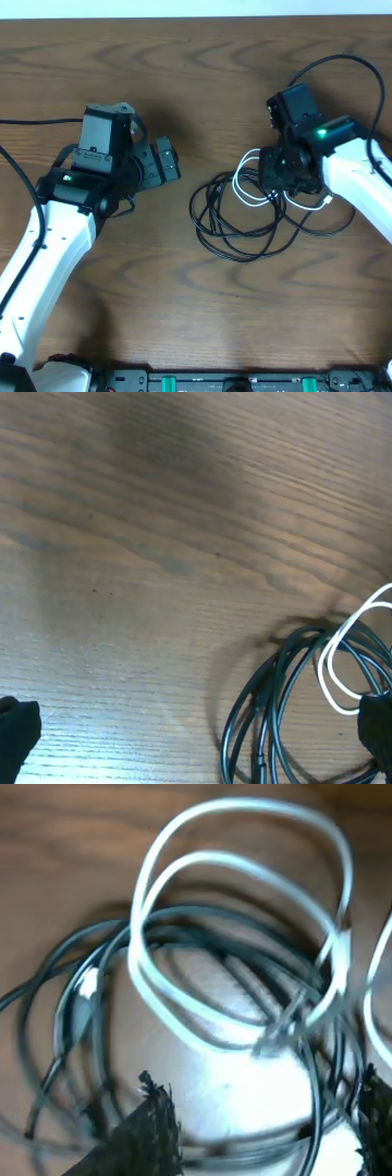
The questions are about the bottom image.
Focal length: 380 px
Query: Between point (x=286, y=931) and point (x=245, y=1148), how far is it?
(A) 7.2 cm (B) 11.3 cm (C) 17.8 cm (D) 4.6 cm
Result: (B) 11.3 cm
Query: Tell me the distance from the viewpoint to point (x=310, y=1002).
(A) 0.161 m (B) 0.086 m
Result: (A) 0.161 m
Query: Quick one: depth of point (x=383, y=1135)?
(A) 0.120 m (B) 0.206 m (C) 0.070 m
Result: (C) 0.070 m
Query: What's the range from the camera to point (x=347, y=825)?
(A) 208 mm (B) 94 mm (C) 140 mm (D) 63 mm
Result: (C) 140 mm
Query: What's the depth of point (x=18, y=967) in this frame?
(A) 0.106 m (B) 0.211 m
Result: (B) 0.211 m
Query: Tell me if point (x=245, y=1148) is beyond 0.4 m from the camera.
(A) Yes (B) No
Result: (B) No
